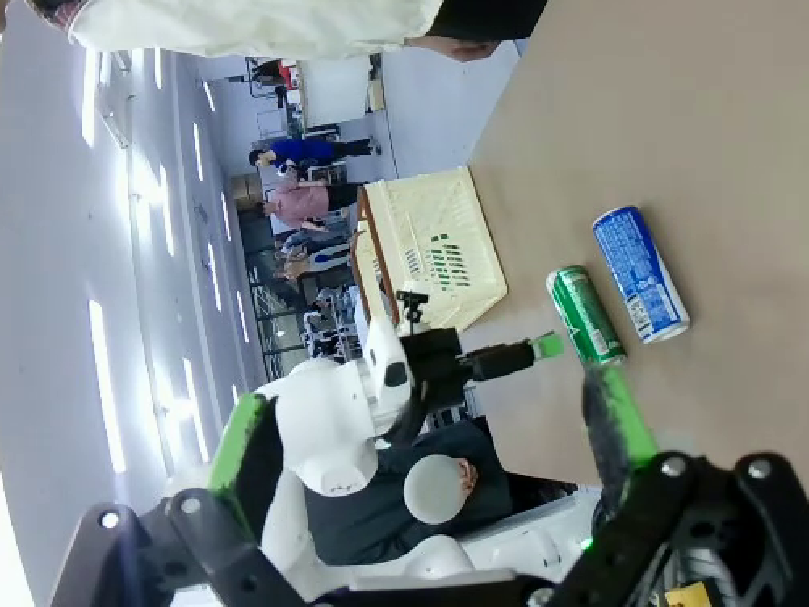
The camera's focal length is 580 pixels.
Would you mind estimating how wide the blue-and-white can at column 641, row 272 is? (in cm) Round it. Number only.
5
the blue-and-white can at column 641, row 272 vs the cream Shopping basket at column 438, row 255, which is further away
cream Shopping basket
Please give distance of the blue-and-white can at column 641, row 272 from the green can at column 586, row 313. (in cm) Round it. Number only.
16
